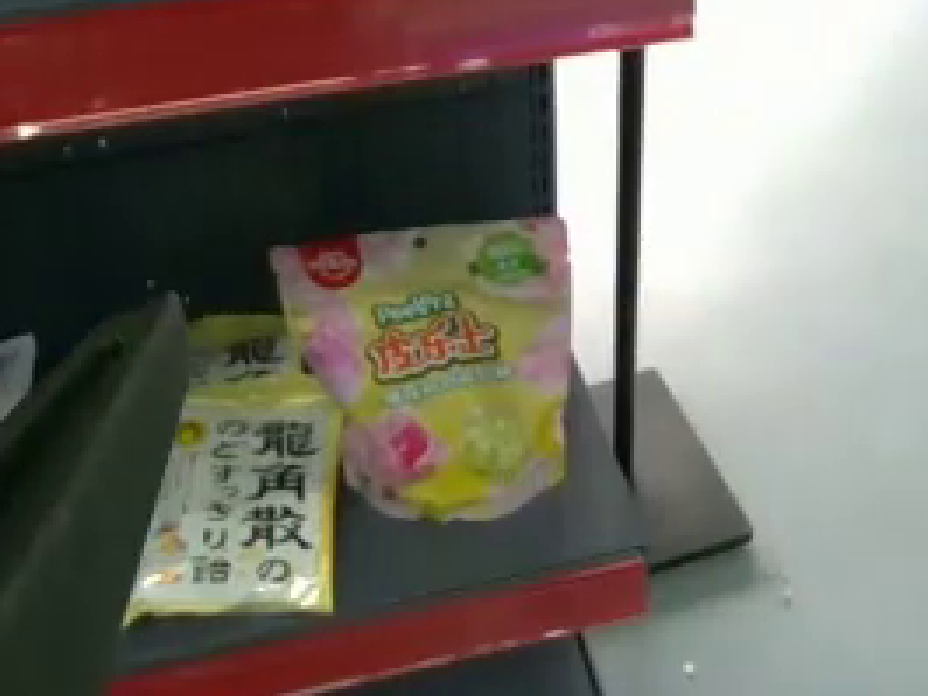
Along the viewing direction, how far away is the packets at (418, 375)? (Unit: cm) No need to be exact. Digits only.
70
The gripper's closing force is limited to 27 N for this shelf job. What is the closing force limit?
27 N
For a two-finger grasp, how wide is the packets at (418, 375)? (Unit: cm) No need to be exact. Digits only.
15
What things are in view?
There are candy-like bags, a dark shelf with red edges, a black post with a flat base, a pale floor and a dark gripper part.
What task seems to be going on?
A gripper seems to be picking up or placing snack bags on a store shelf.
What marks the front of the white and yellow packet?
It has large, dark Japanese characters written vertically.
